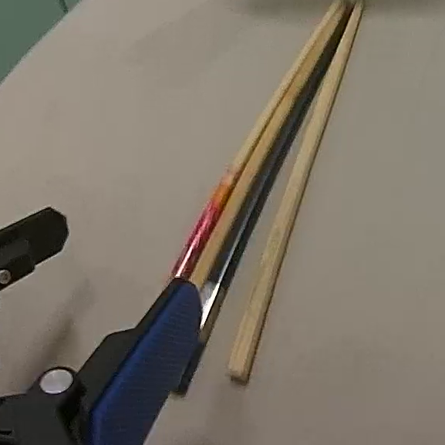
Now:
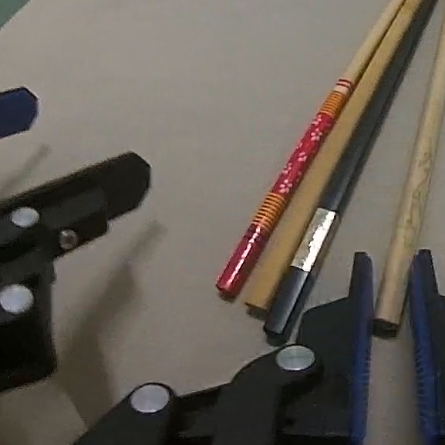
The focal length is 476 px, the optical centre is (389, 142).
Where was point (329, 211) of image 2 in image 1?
[216, 286]
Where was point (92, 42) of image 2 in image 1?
[38, 143]
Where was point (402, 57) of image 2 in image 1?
[281, 143]
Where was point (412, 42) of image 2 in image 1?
[292, 127]
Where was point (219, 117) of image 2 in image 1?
[136, 210]
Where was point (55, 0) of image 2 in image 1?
[8, 99]
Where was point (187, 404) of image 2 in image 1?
on the gripper
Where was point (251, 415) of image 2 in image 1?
on the gripper
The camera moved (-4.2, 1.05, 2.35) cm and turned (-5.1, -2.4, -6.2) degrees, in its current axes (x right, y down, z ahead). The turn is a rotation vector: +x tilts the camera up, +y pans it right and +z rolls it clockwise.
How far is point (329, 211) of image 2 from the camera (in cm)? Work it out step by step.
Match in image 1: (216, 286)
Lens distortion: too large to triangulate
Depth ≈ 13.7 cm
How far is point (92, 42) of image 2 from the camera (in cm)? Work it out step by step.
Match in image 1: (38, 143)
Lens distortion: too large to triangulate
Depth ≈ 21.5 cm
